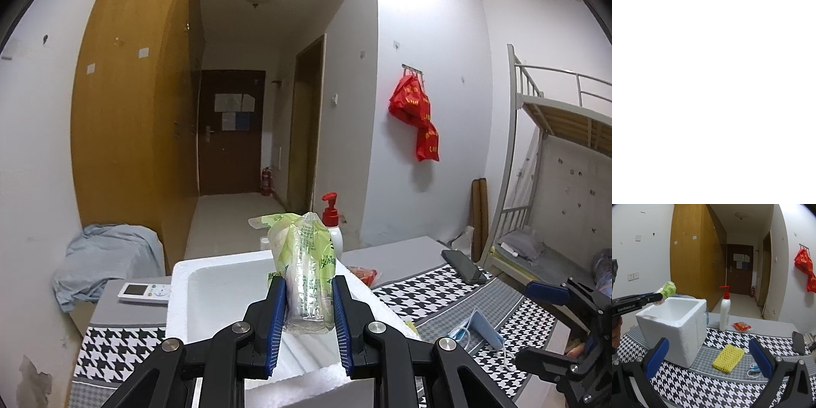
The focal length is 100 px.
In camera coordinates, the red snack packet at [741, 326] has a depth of 0.43m.
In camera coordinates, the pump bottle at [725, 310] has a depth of 0.39m.
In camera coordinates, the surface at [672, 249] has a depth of 1.35m.
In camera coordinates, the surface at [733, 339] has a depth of 0.38m.
